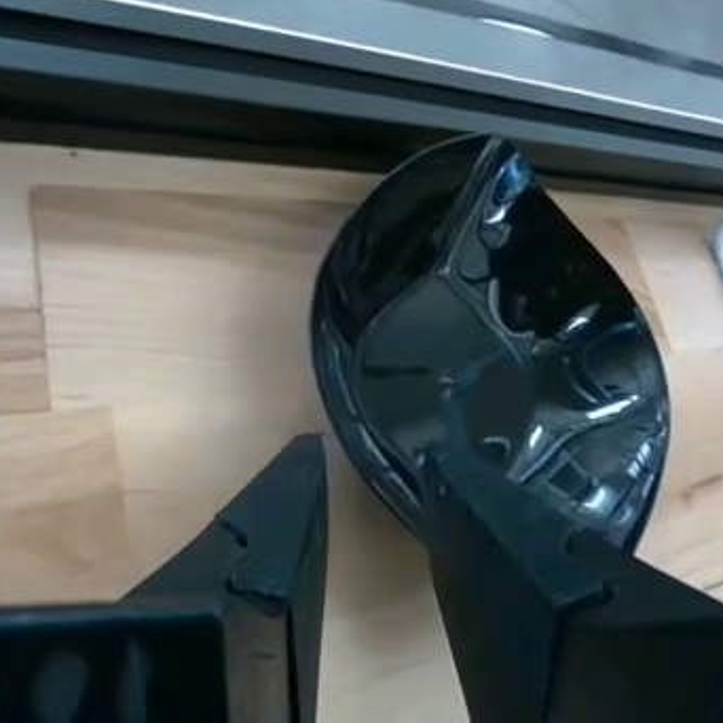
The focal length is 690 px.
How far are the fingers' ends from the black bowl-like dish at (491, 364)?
3.5 centimeters
